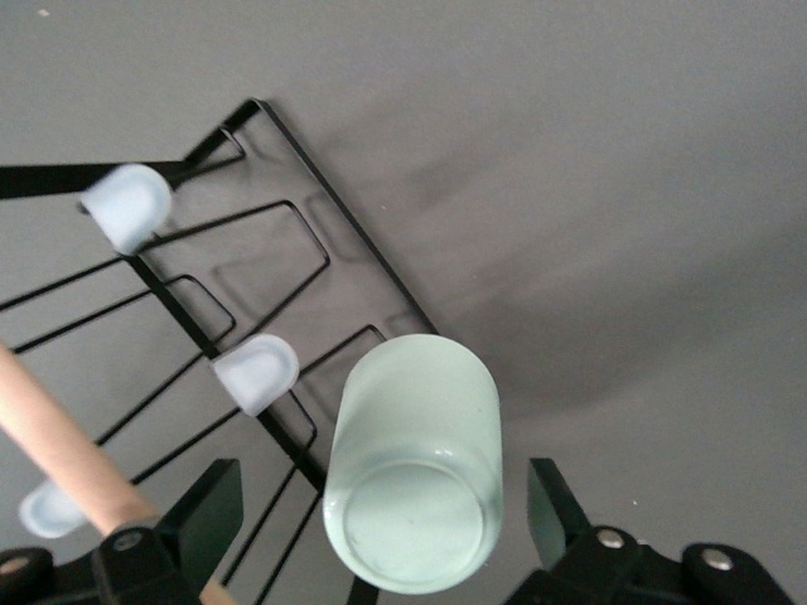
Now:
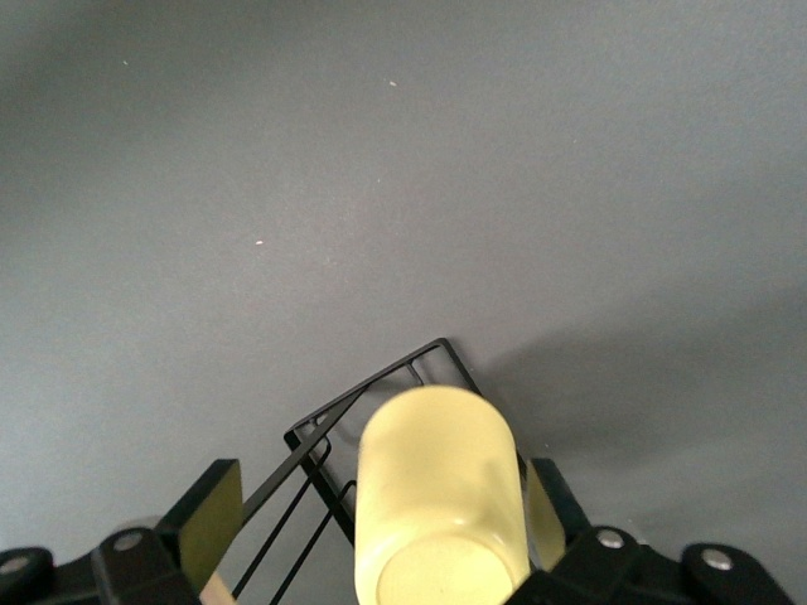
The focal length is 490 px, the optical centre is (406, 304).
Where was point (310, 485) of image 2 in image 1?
[152, 297]
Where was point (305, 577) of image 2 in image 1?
[165, 402]
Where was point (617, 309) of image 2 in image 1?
[435, 39]
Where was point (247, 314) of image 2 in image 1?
[48, 105]
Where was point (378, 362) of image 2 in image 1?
[200, 140]
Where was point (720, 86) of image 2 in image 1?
out of view
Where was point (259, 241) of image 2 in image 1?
[42, 9]
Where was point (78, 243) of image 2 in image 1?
out of view
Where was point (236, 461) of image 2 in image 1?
on the gripper
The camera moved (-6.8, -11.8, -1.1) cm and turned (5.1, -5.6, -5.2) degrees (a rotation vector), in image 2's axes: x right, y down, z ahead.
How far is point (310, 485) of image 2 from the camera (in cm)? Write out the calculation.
Match in image 1: (152, 297)
Lens distortion: small
With the camera's turn undone = (152, 297) rotated by (-5.1, 5.6, 5.2) degrees = (209, 320)
Parallax in y = 320 - 485 = -165 px
Pixels from centre = 320 - 304 = 16 px
Depth = (focal length × move down - pixels from centre × move ahead) / parallax = (490 × (-11.8) - 16 × (-1.1)) / (-165) = (-5782 - (-17.6)) / (-165) = -5764.4 / (-165) = 34.9 cm
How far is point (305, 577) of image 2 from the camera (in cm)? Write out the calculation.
Match in image 1: (165, 402)
Lens distortion: small
With the camera's turn undone = (165, 402) rotated by (-5.1, 5.6, 5.2) degrees = (208, 423)
Parallax in y = 423 - 577 = -154 px
Pixels from centre = 423 - 304 = 119 px
Depth = (focal length × move down - pixels from centre × move ahead) / parallax = (490 × (-11.8) - 119 × (-1.1)) / (-154) = (-5782 - (-130.9)) / (-154) = -5651.1 / (-154) = 36.7 cm
